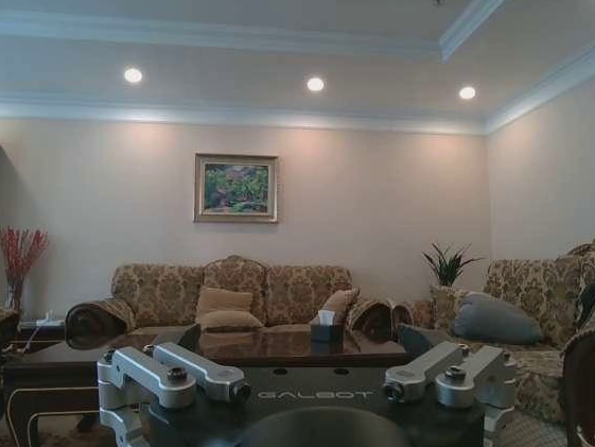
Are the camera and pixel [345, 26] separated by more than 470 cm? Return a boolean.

false

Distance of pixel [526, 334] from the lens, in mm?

roughly 2309 mm

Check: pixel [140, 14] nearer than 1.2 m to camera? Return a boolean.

false

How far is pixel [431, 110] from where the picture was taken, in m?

roughly 4.374 m

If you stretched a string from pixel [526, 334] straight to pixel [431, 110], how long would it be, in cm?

roughly 272.6 cm

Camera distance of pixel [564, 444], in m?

roughly 1.561 m

